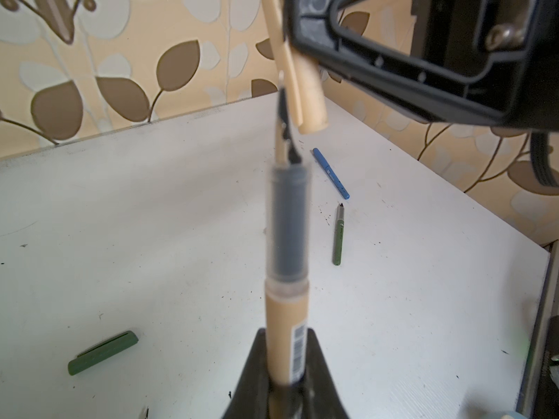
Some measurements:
**What's the as-the-crow-flies distance from the spot at pixel (x=13, y=92) to the spot at pixel (x=390, y=210)? Answer in millimeters. A rough figure will do.**
646 millimetres.

**How far is the spot at pixel (x=281, y=353) from where the picture was taken? Answer in millimeters. A rough figure will do.**
65 millimetres.

**Please tell me the depth of the spot at pixel (x=13, y=92) as seen from the camera. Answer in millimeters. A rough figure will do.**
366 millimetres.

